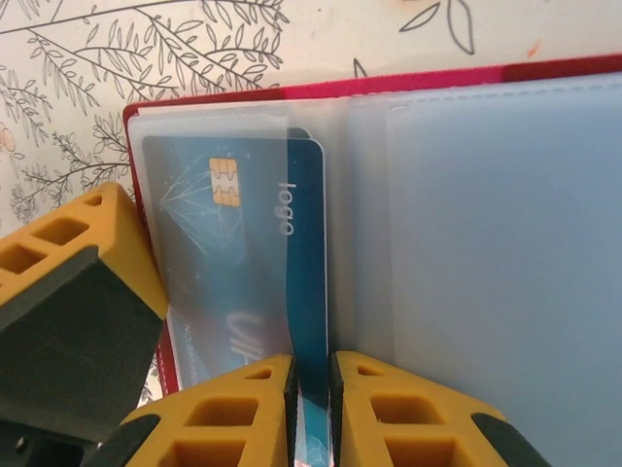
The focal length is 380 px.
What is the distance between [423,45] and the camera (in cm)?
7.2

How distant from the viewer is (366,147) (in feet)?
0.250

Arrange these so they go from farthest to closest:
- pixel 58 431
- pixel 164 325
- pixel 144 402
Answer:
1. pixel 144 402
2. pixel 164 325
3. pixel 58 431

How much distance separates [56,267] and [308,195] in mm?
56

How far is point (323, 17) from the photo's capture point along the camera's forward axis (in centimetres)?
8.0

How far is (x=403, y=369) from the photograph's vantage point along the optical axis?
8.7 cm

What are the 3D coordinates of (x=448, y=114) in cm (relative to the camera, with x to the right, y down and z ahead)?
(2.4, -2.1, 6.8)

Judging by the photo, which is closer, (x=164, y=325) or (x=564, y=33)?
(x=564, y=33)

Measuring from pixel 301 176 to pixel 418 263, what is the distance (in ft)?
0.100

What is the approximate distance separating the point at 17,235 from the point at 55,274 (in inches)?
0.81

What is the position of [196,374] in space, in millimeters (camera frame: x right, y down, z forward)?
(-37, 45, 121)

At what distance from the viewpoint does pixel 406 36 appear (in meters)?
0.073

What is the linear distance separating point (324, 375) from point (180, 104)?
8.1 centimetres

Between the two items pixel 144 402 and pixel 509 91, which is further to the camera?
pixel 144 402

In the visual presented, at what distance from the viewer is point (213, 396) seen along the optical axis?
0.232 feet

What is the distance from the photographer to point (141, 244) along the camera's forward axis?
4.28 inches

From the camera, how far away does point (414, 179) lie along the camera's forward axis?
0.073m
